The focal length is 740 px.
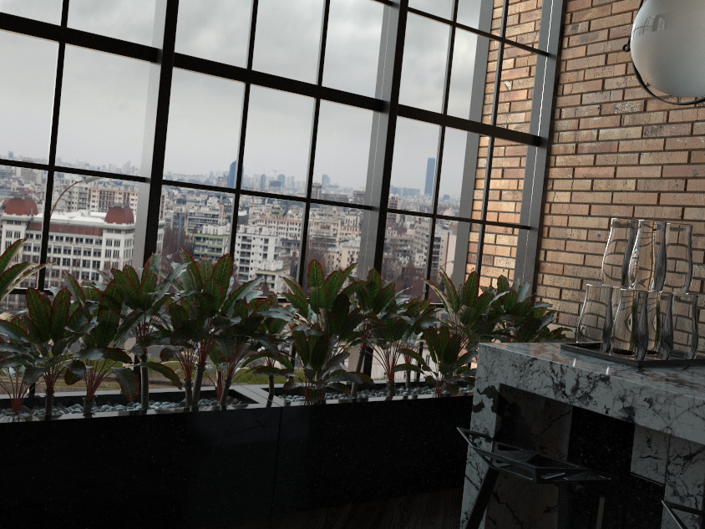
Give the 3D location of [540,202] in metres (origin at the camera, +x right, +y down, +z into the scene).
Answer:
(1.15, -0.38, 4.55)

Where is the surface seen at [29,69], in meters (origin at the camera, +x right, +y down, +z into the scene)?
(-1.28, -0.77, 2.91)

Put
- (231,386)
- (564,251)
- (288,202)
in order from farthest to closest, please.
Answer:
1. (564,251)
2. (288,202)
3. (231,386)

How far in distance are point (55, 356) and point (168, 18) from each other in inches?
59.1

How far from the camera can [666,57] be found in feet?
6.65

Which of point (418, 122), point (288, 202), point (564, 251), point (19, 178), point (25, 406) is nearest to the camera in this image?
point (25, 406)

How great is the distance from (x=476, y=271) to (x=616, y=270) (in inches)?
85.0

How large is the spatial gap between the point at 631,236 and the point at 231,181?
1874 mm

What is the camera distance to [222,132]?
3.40 metres

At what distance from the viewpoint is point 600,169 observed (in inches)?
167

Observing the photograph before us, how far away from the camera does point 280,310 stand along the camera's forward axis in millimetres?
3081

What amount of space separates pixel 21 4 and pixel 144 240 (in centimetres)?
104

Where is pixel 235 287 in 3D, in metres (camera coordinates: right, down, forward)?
(-0.55, 0.11, 3.51)

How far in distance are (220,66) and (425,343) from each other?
1699mm

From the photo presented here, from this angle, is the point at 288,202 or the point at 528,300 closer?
the point at 288,202

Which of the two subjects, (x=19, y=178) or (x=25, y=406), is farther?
(x=19, y=178)

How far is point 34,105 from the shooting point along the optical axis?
2928 mm

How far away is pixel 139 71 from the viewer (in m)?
3.15

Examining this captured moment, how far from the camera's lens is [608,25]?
4.25m

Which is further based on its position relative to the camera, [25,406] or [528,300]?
[528,300]

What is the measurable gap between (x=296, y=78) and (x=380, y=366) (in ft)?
5.22

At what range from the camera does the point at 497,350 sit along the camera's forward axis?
86.3 inches

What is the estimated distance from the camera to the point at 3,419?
8.06 feet
